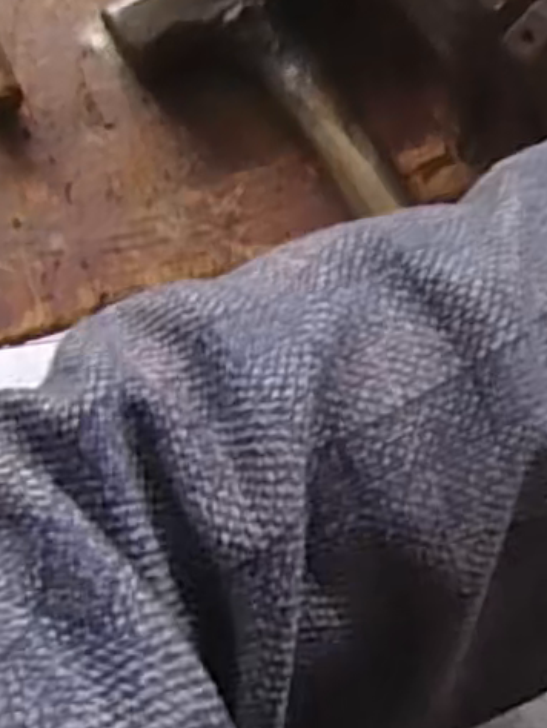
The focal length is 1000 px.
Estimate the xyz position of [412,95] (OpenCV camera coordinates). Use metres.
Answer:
(0.063, -0.121, 0.440)

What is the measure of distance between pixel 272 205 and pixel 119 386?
0.255 meters

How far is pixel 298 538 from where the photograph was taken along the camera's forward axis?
0.629 feet

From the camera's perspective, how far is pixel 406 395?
20.5 centimetres

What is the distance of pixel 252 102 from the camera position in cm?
43.1

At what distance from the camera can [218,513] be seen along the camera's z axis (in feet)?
0.629

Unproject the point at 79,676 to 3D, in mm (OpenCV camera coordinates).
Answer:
(-32, 51, 173)

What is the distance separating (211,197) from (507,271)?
0.244 meters

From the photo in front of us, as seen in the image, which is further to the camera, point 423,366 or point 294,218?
point 294,218

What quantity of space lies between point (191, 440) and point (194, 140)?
0.273m

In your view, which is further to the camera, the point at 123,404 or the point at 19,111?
the point at 19,111

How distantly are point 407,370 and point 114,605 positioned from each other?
7.4 centimetres

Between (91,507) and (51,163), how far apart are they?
0.284 meters

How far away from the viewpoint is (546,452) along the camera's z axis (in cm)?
20.8

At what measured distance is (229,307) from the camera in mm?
209

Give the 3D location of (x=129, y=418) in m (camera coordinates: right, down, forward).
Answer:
(-0.027, 0.010, 0.195)

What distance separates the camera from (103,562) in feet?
0.587

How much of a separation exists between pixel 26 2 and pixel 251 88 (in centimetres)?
11.6

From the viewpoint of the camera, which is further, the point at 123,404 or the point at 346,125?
the point at 346,125

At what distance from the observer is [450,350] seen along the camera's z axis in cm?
20.8

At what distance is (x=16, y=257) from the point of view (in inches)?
17.11
